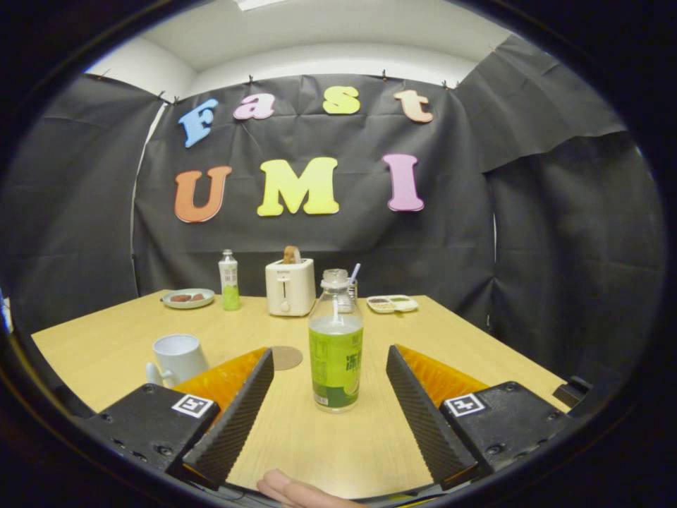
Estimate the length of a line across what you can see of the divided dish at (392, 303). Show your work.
Real size ≈ 15.8 cm
Edges: (367, 305), (417, 303)
Apparent size = √((417 - 367)² + (305 - 303)²) = 50 px
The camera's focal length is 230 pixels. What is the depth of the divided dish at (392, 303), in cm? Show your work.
Depth = focal length × real size / apparent size = 230 × 15.8 / 50 = 72.7 cm
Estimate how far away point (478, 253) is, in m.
0.894
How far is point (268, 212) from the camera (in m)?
0.922
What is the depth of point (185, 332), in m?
0.439
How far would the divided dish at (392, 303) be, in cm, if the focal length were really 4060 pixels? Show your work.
Depth = focal length × real size / apparent size = 4060 × 15.8 / 50 = 1283.0 cm
